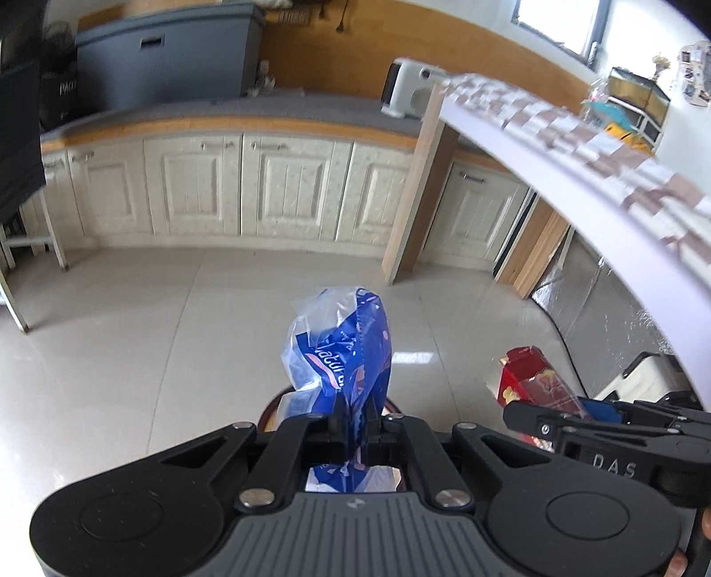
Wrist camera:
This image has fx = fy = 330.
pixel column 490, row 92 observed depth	45.1 cm.
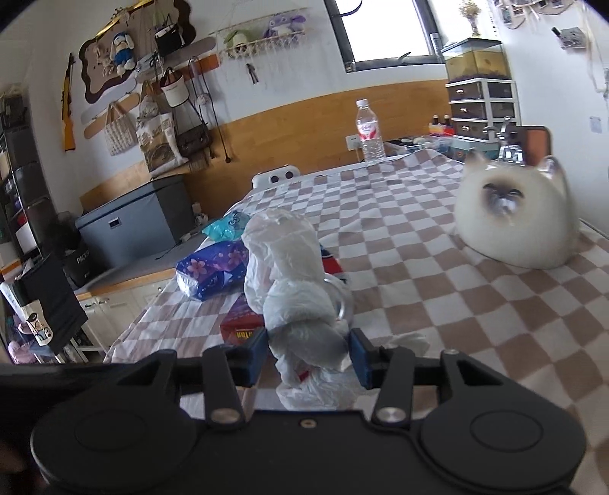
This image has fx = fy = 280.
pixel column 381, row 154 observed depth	75.8 cm.
